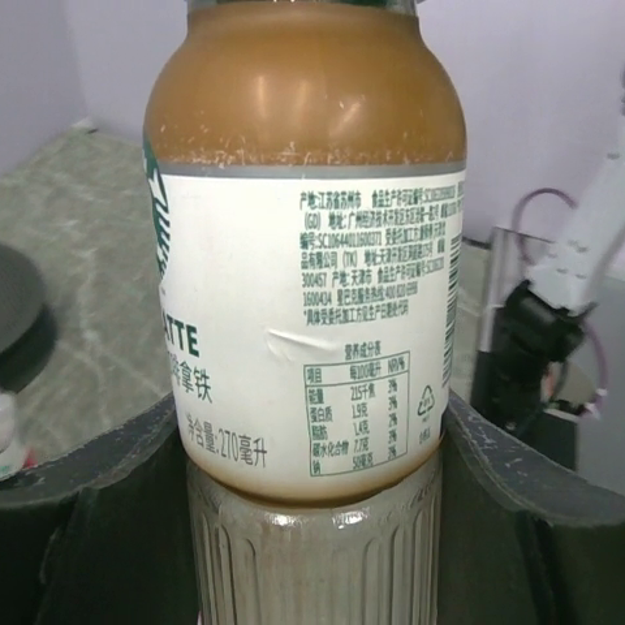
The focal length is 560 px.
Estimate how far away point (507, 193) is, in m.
0.852
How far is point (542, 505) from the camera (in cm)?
6.8
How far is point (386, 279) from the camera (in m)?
0.079
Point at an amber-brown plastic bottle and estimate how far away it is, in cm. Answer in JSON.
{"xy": [306, 119], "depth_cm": 7.1}
